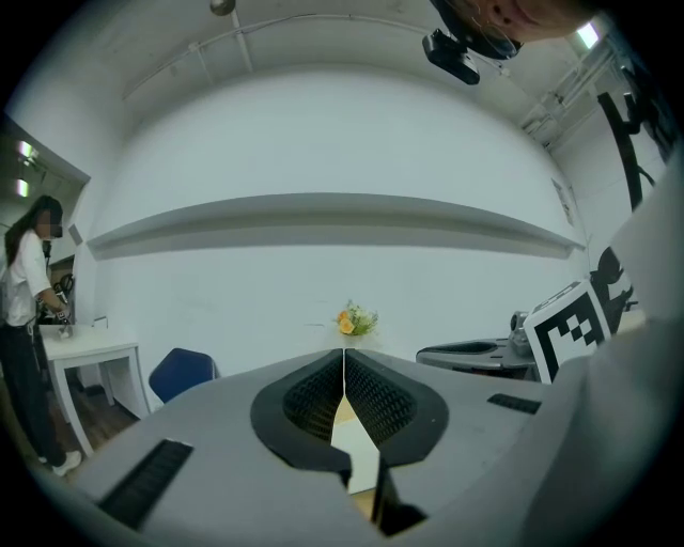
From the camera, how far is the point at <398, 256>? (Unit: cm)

71.0 cm, roughly.

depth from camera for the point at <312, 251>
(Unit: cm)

Approximately 68.4 cm.

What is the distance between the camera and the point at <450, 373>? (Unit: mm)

Its depth is about 67 mm.

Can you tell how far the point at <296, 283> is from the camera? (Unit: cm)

Approximately 65.8 cm.

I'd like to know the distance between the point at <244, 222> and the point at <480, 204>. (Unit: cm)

About 114.0 cm apart.

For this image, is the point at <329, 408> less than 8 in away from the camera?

yes

